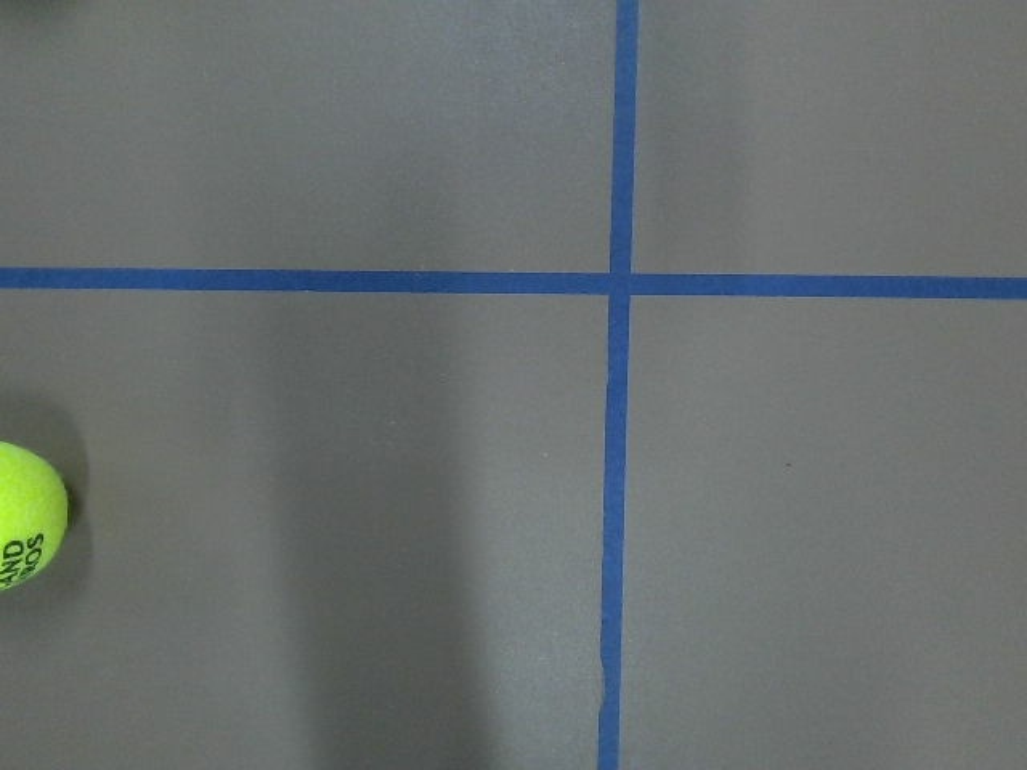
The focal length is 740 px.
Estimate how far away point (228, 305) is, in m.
0.356
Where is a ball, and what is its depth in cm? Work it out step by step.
Position in the image: (34, 496)
Edges: (34, 454), (34, 575)
Span in pixels = 575 - 454 = 121 px
Actual span ~ 5.3 cm
Distance from the camera = focal length * actual span / span in pixels = 740 * 5.3 / 121 = 32.4 cm
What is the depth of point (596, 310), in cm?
35.0
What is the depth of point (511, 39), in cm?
34.5
